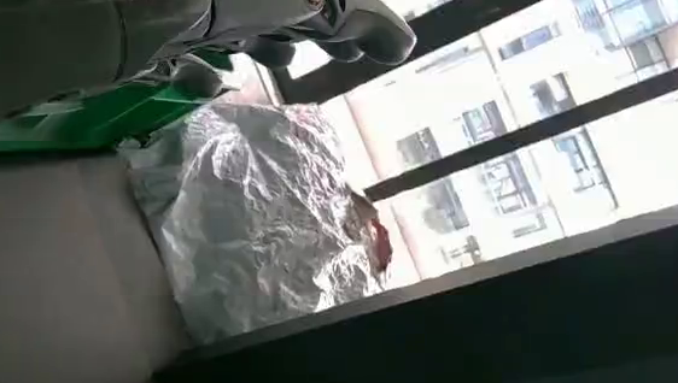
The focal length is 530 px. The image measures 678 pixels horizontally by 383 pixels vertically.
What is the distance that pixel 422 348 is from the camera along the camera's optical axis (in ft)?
0.851

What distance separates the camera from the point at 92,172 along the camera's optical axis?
329 millimetres

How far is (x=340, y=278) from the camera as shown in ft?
1.554

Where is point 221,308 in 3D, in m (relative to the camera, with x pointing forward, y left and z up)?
(0.372, 0.085, -0.085)

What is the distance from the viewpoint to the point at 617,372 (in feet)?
0.770

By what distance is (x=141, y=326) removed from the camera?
0.318m

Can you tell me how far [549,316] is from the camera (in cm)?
24.0

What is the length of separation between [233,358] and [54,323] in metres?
0.098

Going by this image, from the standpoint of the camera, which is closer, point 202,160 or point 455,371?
point 455,371

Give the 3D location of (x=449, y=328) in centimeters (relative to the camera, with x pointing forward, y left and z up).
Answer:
(25.4, -5.1, -6.4)

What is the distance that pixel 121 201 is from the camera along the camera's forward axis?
345mm

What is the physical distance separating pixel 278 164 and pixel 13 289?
0.901 feet

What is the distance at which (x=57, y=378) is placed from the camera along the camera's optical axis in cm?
24.7

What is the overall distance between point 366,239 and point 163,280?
25.4 centimetres

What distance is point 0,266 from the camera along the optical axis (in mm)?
241

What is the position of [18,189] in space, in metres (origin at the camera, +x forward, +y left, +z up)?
(0.270, 0.177, 0.001)

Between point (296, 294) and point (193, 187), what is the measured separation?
117mm

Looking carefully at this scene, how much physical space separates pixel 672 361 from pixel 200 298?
0.891ft

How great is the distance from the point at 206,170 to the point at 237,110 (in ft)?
0.331

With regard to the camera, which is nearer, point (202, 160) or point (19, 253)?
point (19, 253)
